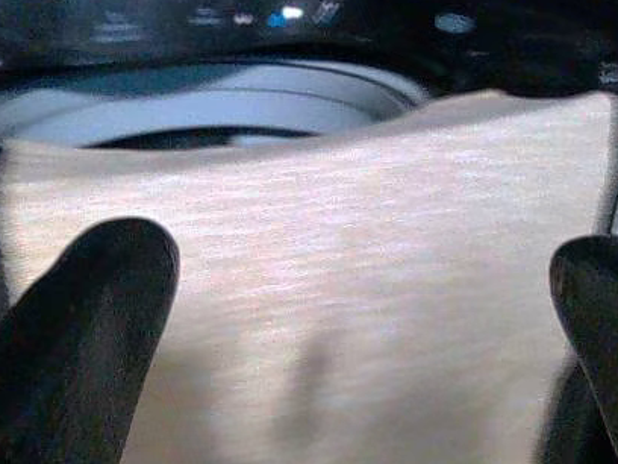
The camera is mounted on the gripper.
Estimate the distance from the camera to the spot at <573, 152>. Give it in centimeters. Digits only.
32.1
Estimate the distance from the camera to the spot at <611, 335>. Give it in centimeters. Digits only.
8.7
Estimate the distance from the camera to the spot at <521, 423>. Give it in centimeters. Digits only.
37.8
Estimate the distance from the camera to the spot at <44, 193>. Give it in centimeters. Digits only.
21.1
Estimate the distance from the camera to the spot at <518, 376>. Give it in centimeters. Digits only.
35.4
